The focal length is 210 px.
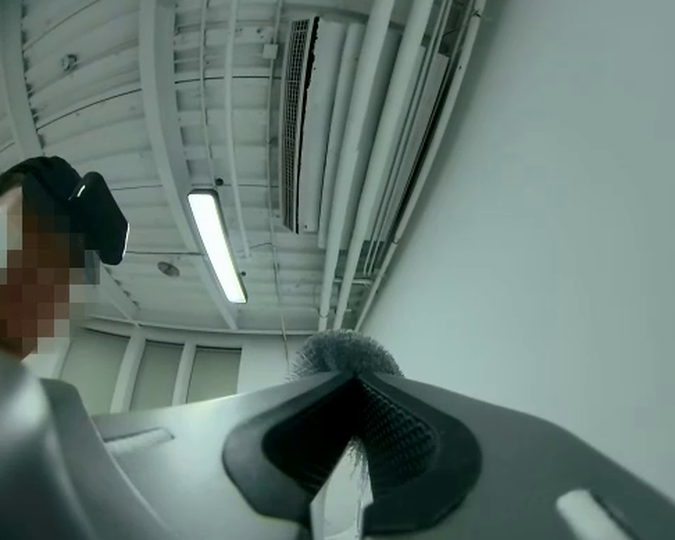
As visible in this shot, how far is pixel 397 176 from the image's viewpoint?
118.4cm

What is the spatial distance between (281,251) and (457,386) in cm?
175.8

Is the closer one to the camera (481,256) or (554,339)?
(554,339)

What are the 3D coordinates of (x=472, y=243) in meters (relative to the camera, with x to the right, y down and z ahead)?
(0.580, -0.115, 0.787)

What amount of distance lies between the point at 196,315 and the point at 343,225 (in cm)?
246.2

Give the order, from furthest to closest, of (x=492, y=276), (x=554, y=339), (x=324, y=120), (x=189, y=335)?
(x=189, y=335) > (x=324, y=120) > (x=492, y=276) > (x=554, y=339)

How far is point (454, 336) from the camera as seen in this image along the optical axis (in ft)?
2.88

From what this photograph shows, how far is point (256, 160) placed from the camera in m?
1.32

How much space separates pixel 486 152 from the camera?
674mm

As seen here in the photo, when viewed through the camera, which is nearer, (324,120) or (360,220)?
(324,120)

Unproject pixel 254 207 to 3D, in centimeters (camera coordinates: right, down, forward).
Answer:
(-66.3, -49.2, 160.8)

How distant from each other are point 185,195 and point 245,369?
2.15m

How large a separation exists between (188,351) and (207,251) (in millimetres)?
2064

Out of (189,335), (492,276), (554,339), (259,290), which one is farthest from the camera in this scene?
(189,335)

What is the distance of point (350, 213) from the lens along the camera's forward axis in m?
1.37

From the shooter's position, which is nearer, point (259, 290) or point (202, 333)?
point (259, 290)

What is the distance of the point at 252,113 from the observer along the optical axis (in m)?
1.09

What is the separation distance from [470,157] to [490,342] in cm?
81.6

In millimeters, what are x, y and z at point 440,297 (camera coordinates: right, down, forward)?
(535, 147, 1004)

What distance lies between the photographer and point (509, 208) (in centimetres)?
59.3

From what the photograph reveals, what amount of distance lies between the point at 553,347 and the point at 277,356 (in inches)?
112.56

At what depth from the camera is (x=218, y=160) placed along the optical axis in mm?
1292

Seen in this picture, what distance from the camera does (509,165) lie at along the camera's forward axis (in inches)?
22.59
